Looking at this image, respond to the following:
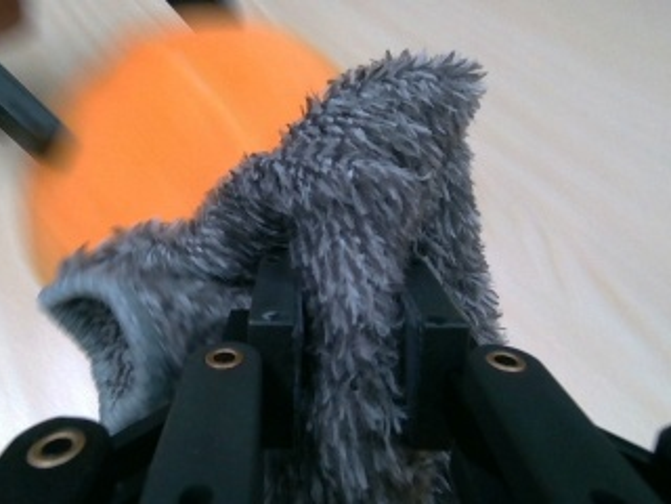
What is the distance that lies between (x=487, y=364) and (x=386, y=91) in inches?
2.06

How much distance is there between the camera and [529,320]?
0.632ft

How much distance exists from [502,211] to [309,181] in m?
0.165

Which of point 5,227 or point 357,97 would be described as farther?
point 5,227

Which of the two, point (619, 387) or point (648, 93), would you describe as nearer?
point (619, 387)

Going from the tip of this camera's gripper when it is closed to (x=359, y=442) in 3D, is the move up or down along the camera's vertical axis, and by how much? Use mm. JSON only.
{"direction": "down", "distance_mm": 25}

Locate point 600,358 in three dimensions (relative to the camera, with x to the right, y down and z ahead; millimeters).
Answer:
(102, 41, 185)

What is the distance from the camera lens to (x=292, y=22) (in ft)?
1.054

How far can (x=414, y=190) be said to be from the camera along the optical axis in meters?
0.087

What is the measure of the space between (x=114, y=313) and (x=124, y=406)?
0.019 meters

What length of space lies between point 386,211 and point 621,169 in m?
0.219

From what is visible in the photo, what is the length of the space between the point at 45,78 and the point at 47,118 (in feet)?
0.623

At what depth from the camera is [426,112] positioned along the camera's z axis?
0.088 m

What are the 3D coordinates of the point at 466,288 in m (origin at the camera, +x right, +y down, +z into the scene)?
(0.027, 0.008, 0.098)

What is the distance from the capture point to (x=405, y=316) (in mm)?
80

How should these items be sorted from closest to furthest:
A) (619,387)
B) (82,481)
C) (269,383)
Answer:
(82,481) → (269,383) → (619,387)

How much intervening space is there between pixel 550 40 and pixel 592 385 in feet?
0.802

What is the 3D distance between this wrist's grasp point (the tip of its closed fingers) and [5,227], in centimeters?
17.8

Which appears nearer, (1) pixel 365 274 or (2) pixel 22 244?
(1) pixel 365 274

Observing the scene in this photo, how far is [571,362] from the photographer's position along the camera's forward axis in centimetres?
18.4

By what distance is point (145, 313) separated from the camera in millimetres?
88

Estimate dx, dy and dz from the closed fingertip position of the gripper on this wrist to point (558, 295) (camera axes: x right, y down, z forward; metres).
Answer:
(0.095, 0.012, 0.088)

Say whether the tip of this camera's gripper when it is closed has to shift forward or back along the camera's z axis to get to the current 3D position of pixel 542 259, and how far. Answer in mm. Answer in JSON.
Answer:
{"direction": "forward", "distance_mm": 99}

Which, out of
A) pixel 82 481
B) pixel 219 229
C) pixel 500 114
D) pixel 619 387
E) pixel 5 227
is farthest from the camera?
pixel 500 114

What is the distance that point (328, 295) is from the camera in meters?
0.081

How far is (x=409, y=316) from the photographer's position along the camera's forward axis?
78mm

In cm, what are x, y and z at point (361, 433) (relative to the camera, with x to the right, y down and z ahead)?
(0.4, 3.0, 7.7)
